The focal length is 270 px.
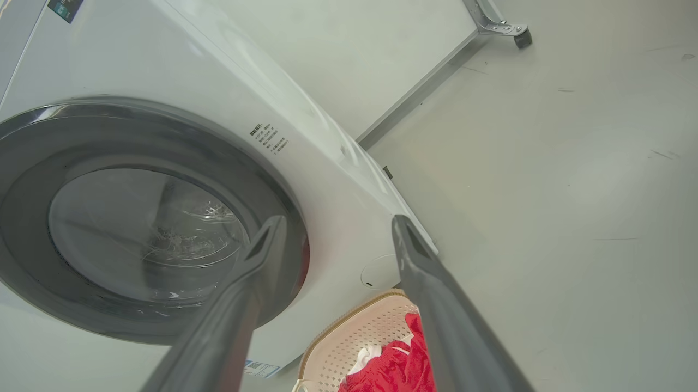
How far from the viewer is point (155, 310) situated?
1.671ft

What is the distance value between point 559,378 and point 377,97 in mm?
876

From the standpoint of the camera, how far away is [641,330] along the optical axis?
0.312 m

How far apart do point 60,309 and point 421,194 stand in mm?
785

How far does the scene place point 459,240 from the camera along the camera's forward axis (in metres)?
0.577

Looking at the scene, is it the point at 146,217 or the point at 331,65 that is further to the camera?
the point at 331,65

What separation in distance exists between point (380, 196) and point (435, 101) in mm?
643

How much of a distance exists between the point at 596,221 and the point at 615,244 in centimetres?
4.6

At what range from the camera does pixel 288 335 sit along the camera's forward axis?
617 millimetres

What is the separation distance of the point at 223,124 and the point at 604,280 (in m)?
0.554

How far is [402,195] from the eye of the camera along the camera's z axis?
79.3 cm

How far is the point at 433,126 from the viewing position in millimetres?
860

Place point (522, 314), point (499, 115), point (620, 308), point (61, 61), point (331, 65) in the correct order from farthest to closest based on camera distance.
1. point (331, 65)
2. point (499, 115)
3. point (522, 314)
4. point (620, 308)
5. point (61, 61)

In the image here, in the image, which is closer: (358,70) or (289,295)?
(289,295)

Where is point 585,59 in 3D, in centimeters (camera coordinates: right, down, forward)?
(51.6, -34.4, 56.4)

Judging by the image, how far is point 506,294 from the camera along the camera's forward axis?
0.455 metres

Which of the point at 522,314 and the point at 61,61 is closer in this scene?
the point at 61,61

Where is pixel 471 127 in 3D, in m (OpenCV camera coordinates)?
(0.331, -0.243, 0.728)

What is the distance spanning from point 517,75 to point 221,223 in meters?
0.799

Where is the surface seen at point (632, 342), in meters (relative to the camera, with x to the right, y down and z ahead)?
(0.347, 0.155, 0.312)

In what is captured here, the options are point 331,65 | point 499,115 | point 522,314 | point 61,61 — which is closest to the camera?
point 61,61

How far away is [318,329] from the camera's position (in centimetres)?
62.7

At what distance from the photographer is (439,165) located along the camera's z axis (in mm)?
743
